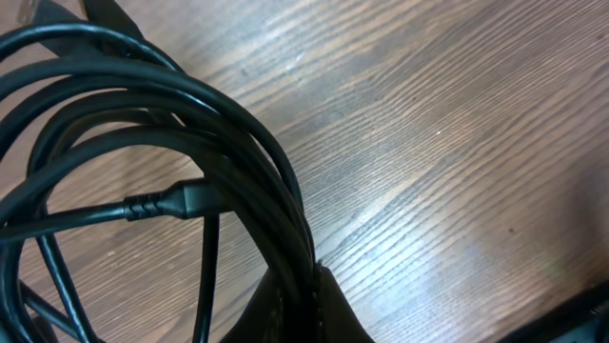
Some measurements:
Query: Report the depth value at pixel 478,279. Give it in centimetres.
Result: 29.6 centimetres
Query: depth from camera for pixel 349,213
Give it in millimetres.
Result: 268 millimetres
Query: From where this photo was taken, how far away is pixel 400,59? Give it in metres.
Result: 0.241 metres
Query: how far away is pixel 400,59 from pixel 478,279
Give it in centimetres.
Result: 22.0 centimetres
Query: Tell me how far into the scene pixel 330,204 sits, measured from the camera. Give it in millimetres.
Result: 264 millimetres
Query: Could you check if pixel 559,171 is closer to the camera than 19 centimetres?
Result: nope
